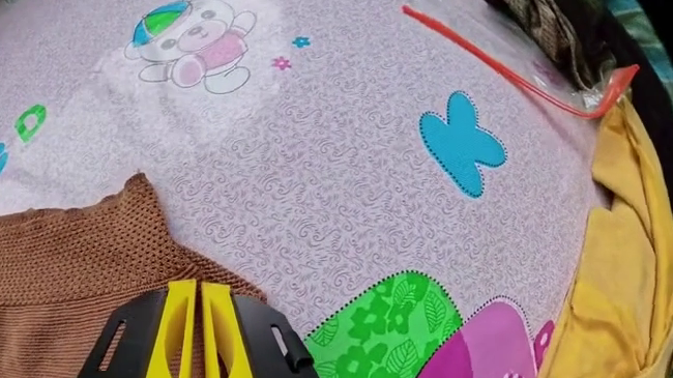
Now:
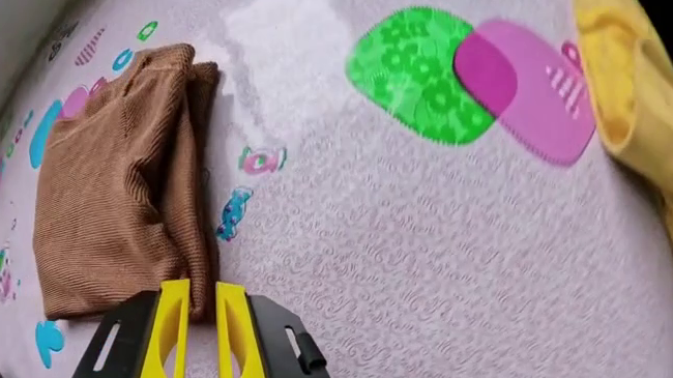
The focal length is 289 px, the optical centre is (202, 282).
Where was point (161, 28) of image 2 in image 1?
[48, 130]
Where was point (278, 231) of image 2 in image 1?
out of view
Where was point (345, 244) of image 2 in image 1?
out of view
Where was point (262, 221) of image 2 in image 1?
out of view
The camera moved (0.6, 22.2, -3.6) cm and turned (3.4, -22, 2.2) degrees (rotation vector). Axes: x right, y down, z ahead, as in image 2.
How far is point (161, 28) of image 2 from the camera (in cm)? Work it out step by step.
Same point in image 1: (48, 130)
Lens distortion: too large to triangulate
Depth ≈ 29.9 cm
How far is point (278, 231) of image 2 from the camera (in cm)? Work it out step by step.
Same point in image 1: out of view, so can't triangulate
Depth ≈ 19.7 cm
